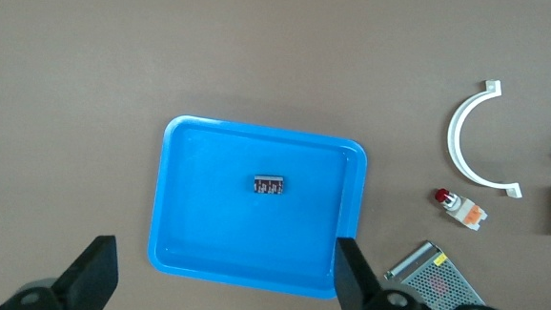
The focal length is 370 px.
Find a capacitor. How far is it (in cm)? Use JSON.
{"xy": [268, 185], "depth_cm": 60.8}
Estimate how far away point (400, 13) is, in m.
0.626
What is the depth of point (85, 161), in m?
0.637
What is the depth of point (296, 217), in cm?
63.0
